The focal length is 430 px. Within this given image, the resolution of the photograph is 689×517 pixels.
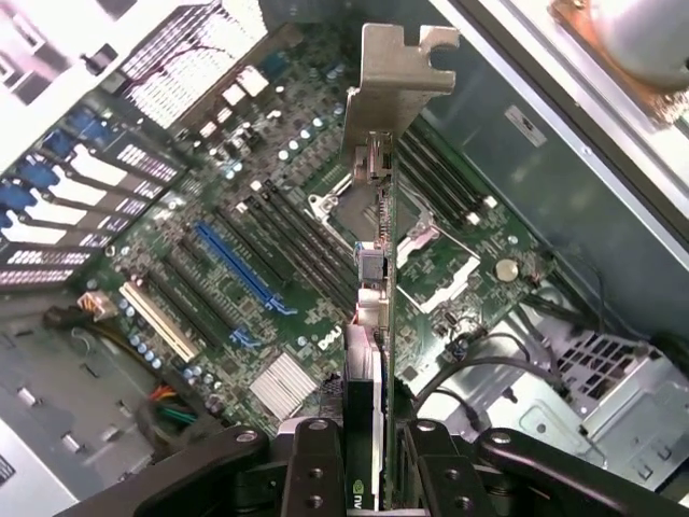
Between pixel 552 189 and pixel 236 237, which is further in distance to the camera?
pixel 236 237

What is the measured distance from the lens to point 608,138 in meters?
0.222

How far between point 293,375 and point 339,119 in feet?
0.744

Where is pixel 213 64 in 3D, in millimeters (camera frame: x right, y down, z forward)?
(-98, -151, 318)

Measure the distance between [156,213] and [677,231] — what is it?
37.7 centimetres

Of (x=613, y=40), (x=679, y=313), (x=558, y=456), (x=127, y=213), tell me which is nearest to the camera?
(x=558, y=456)

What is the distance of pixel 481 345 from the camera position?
0.375m

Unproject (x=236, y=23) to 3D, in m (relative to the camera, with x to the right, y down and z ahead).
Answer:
(-0.096, -0.215, 0.377)

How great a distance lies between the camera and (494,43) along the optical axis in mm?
224

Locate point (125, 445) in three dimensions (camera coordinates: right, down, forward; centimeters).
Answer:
(-14.8, 12.3, 28.4)

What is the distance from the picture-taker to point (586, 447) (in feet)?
0.952

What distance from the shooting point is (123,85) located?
243mm

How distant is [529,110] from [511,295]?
178 mm

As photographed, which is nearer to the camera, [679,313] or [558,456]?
[558,456]

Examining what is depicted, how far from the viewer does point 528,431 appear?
290mm

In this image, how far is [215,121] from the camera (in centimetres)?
36.1

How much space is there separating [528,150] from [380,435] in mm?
229

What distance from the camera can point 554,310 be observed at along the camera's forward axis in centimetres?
38.2

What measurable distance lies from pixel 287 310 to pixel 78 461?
177mm

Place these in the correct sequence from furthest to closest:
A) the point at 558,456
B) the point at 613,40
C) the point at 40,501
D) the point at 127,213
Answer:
the point at 613,40
the point at 127,213
the point at 40,501
the point at 558,456

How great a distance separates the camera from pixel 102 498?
0.247 feet

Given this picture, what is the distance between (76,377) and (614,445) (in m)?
0.379

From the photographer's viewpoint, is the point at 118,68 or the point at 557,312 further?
the point at 557,312
